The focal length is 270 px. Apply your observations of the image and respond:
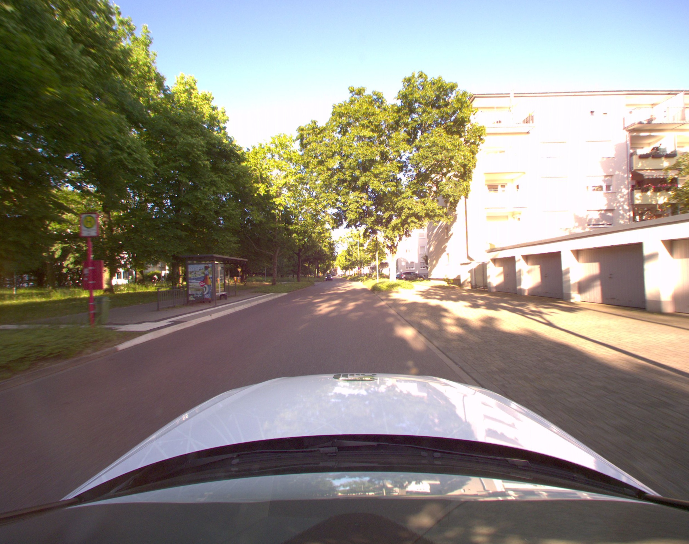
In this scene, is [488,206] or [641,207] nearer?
[488,206]

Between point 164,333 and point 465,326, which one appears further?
point 164,333

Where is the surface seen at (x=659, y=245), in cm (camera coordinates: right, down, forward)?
(846, -70, 692)

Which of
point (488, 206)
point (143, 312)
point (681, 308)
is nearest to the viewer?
point (681, 308)

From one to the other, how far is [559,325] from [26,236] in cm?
1549

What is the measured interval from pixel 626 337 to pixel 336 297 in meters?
12.8

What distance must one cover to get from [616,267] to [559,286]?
2512 millimetres

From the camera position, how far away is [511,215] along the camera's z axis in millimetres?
22155

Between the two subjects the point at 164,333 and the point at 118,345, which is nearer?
the point at 118,345

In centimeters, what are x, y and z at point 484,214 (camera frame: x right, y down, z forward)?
(1103, -451, 2067)

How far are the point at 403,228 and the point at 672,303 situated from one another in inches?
587

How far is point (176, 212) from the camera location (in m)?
17.9

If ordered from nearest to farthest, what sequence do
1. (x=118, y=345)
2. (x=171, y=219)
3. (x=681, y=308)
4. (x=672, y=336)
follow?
1. (x=672, y=336)
2. (x=118, y=345)
3. (x=681, y=308)
4. (x=171, y=219)

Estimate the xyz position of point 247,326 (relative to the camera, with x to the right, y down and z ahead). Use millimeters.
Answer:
(-2888, 1597, 8005)

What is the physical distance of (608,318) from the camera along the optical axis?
21.6ft

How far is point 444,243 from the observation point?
28033 mm

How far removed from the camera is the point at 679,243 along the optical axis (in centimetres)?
666

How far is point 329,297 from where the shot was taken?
1623cm

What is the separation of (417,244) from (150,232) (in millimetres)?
45219

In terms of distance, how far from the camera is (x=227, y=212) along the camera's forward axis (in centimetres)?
1860

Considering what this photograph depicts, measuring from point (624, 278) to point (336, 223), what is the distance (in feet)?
71.8

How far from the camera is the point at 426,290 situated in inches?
731

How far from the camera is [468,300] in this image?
38.2ft
